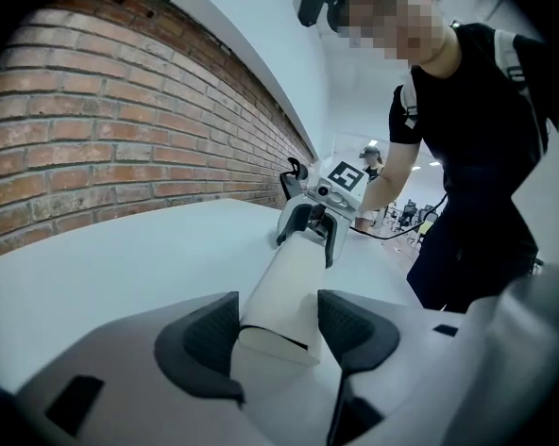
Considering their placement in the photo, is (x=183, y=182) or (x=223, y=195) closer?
(x=183, y=182)

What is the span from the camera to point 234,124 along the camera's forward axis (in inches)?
25.19

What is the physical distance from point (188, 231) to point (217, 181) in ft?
1.576

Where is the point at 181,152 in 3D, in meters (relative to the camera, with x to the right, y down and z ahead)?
(-0.366, -0.266, 0.438)

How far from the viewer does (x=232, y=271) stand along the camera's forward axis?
0.578 feet

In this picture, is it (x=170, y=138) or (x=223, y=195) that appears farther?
(x=223, y=195)

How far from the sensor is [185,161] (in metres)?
0.466

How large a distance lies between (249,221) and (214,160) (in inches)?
16.72

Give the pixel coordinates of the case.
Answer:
(293, 276)

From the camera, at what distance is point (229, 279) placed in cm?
15.9

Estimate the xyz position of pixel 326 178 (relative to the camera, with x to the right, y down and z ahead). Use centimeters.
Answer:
(8.5, -8.1, 24.4)

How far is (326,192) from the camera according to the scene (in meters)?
0.246

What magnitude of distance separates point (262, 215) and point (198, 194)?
0.338 metres

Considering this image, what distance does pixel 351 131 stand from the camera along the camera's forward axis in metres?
2.377

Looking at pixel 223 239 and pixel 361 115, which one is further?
pixel 361 115

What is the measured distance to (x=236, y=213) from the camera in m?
0.435

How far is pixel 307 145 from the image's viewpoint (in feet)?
6.773

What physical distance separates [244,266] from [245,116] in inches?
33.24
